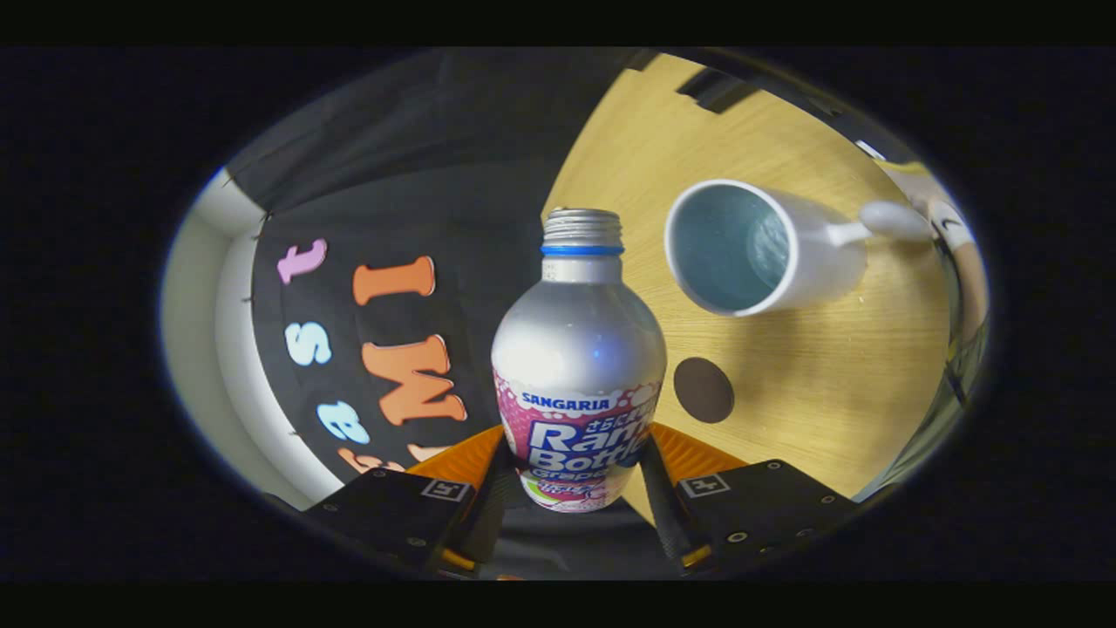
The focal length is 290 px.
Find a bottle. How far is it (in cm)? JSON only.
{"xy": [579, 345], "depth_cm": 7.7}
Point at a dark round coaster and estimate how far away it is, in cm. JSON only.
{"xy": [703, 389], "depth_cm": 22.0}
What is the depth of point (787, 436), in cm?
13.1
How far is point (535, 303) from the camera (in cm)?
8.7
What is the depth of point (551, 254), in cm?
8.6
